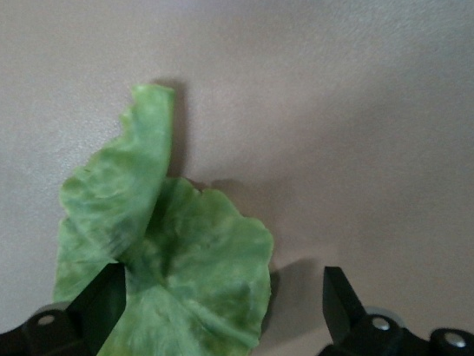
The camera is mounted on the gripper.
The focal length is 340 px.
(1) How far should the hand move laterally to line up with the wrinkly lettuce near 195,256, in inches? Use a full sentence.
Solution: The lateral offset of the wrinkly lettuce near 195,256 from the gripper fingertips is 0.5 in left.
